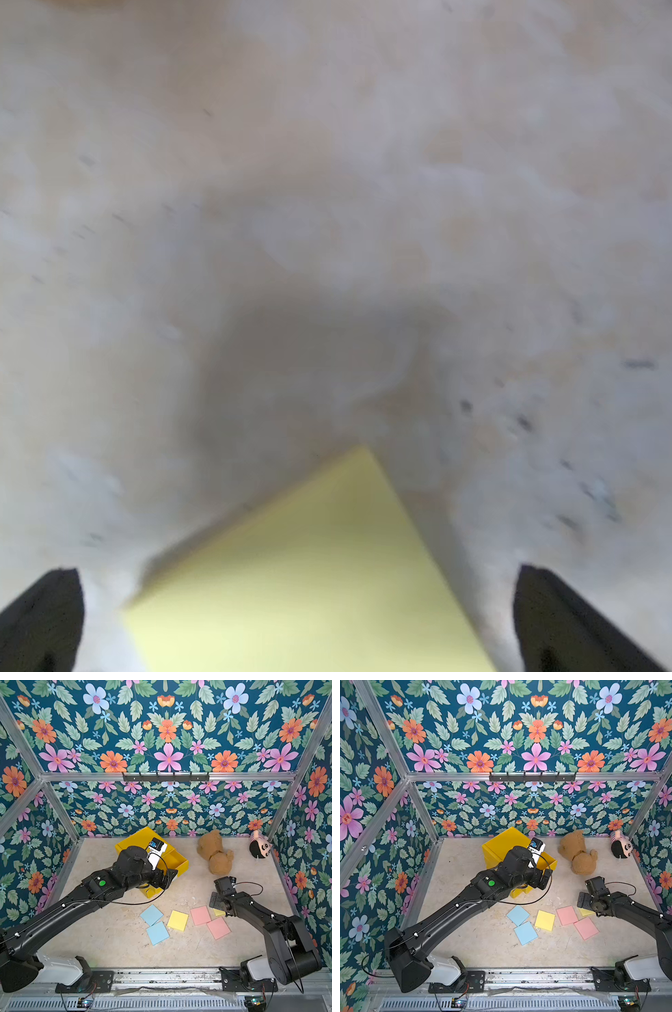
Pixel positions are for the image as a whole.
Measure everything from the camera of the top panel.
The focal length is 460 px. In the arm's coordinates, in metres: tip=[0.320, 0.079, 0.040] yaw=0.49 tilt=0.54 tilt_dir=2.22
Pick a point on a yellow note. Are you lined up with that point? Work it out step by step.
Yellow note: pixel (319, 629)
Where the gripper would land: (298, 539)
Error right in the image ≈ 0.005 m
Error up in the image ≈ -0.022 m
Image right, in the arm's axes = (cos(yaw), sin(yaw)) = (cos(0.49), sin(0.49)) = (0.882, 0.471)
Image up, in the arm's axes = (-sin(yaw), cos(yaw)) = (-0.471, 0.882)
Move = error right × image right + error up × image up = 0.005 × (0.882, 0.471) + (-0.022) × (-0.471, 0.882) = (0.015, -0.017) m
New position = tip + move = (0.320, 0.079) + (0.015, -0.017) = (0.335, 0.062) m
Length of the move = √(0.015² + (-0.017)²) = 0.023 m
Lined up (within 0.02 m)? 0.023 ≥ 0.02, so no
